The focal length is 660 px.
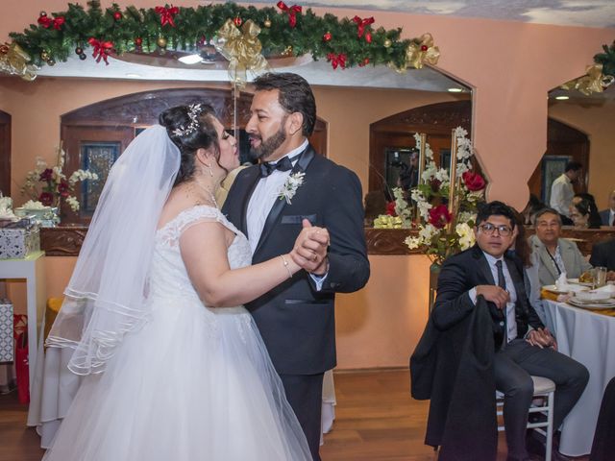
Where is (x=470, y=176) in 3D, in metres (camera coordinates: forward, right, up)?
(4.10, 1.01, 0.34)

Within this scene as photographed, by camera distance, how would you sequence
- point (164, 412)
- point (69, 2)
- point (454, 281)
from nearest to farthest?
point (164, 412) → point (454, 281) → point (69, 2)

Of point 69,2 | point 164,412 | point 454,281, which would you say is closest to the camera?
point 164,412

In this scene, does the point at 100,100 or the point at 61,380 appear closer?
the point at 61,380

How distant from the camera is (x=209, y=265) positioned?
179 centimetres

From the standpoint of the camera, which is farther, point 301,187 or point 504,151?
point 504,151

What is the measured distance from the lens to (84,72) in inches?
178

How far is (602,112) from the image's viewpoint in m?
5.38

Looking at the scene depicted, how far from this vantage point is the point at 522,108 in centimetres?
507

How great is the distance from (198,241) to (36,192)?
313cm

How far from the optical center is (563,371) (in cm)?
328

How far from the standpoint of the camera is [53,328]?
220 centimetres

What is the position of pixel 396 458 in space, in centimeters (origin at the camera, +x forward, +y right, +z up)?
(346, 46, -119)

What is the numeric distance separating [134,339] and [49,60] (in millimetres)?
2961

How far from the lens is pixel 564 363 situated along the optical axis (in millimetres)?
3318

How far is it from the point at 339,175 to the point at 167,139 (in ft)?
1.82

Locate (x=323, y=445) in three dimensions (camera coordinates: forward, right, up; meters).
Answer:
(3.61, 0.09, -1.17)

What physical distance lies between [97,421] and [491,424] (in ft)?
5.82

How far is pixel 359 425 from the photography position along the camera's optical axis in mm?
3918

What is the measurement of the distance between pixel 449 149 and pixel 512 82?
72 centimetres

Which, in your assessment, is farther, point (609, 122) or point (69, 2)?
point (609, 122)

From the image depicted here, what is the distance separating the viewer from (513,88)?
5.05 meters

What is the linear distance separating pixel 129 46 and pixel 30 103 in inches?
34.2
